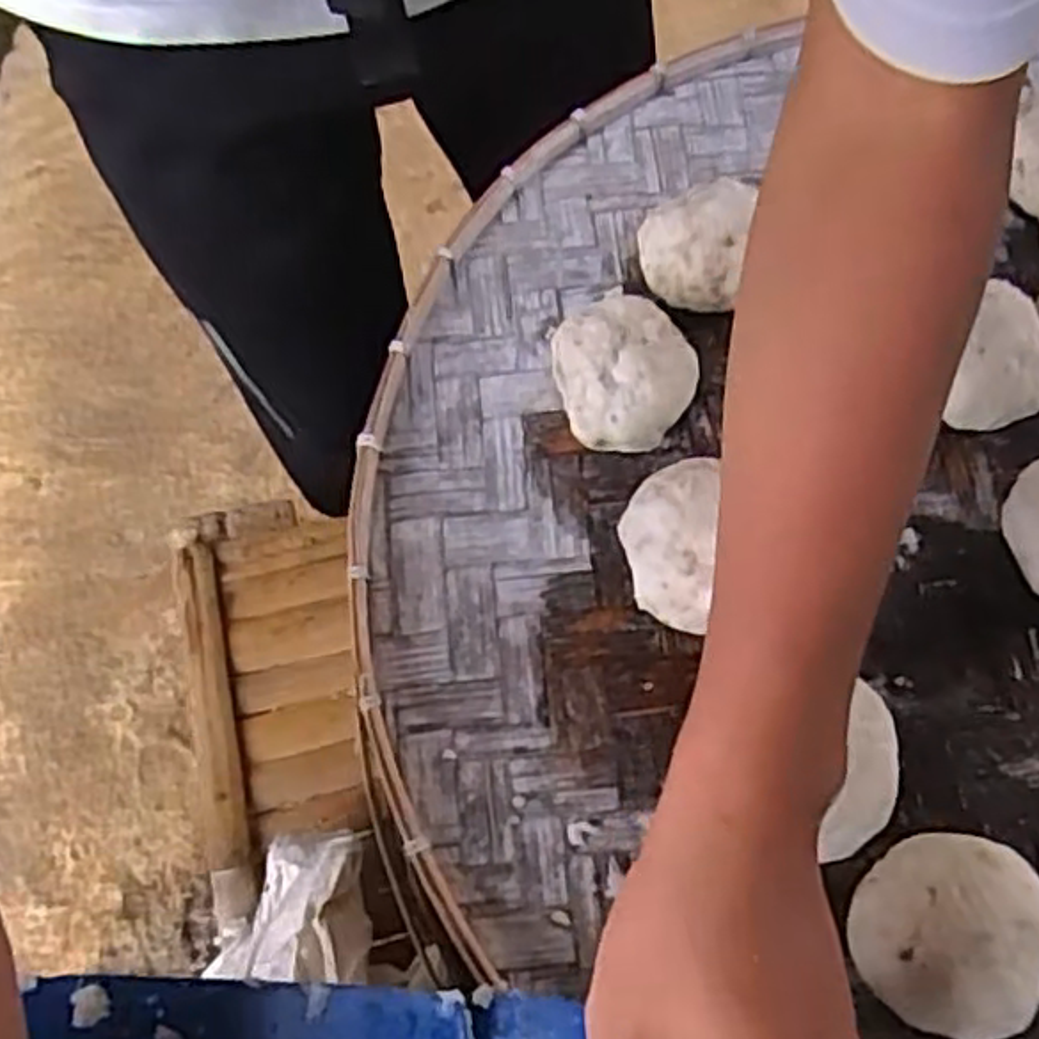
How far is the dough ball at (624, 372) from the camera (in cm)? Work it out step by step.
Edges: (621, 292), (621, 453)
Actual span ~ 8.1 cm
Apparent span = 453 - 292 = 161 px
Focal length ~ 1070 px
Depth = focal length * actual span / apparent span = 1070 * 8.1 / 161 = 53.8 cm
